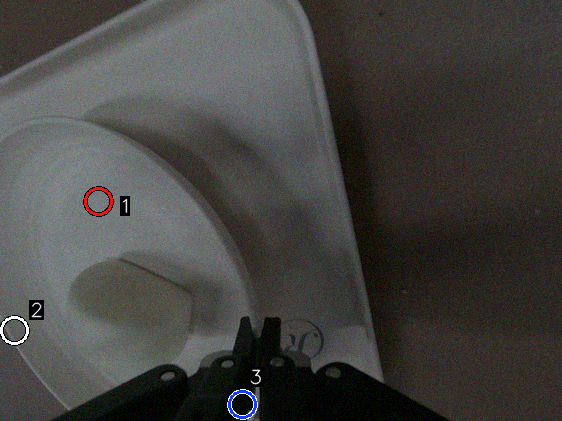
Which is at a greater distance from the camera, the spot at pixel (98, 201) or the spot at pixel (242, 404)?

spot at pixel (98, 201)

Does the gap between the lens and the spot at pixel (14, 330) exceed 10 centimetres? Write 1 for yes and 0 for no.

1

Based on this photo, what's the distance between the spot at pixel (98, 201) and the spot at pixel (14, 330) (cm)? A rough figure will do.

12

